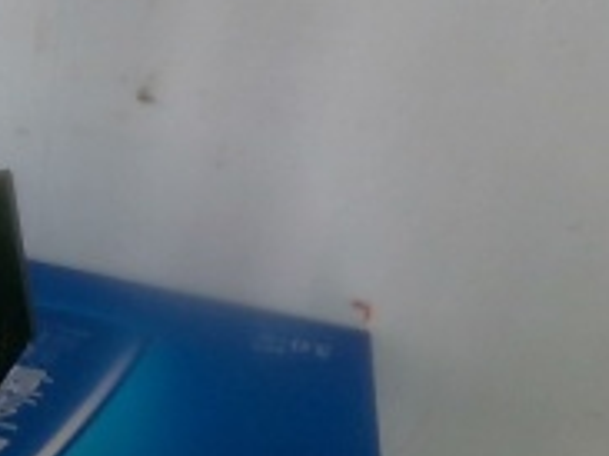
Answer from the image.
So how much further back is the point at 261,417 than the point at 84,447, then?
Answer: Depth difference is 3.4 cm.
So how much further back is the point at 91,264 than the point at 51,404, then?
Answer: Depth difference is 9.5 cm.
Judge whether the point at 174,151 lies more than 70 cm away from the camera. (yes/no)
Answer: No.
